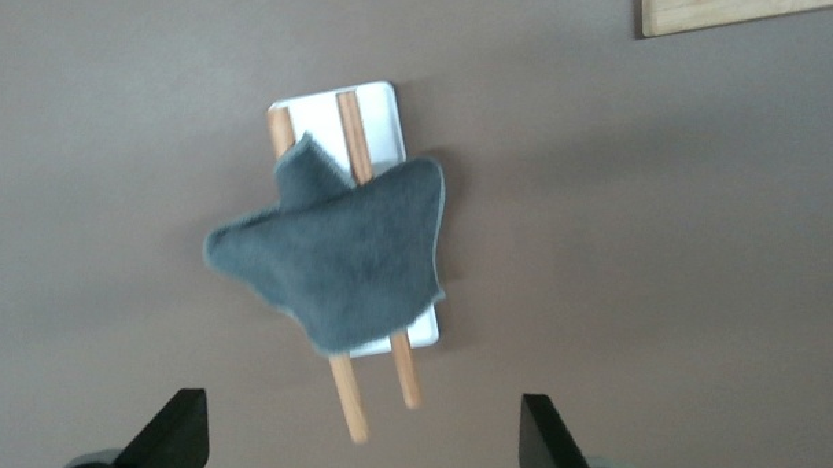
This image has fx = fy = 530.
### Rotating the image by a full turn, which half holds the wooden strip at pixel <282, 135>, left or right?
Left

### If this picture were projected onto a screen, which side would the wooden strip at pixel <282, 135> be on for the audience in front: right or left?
Left

